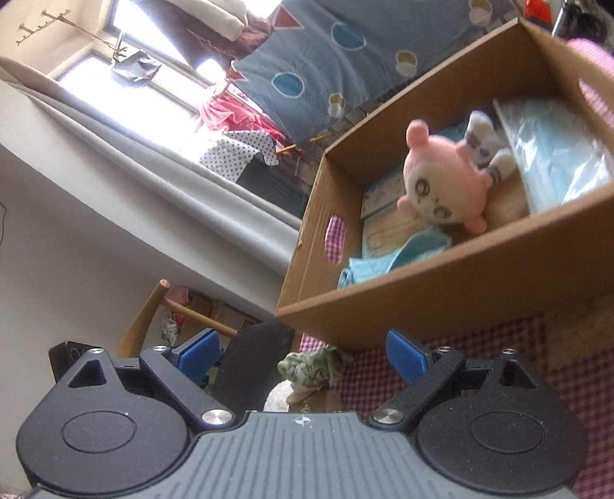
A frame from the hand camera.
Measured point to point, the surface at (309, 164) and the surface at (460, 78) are 182.8 cm apart.
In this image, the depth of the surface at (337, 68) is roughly 152.1 cm.
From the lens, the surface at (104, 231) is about 110.2 cm away.
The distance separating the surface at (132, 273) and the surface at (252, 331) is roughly 112.9 cm.
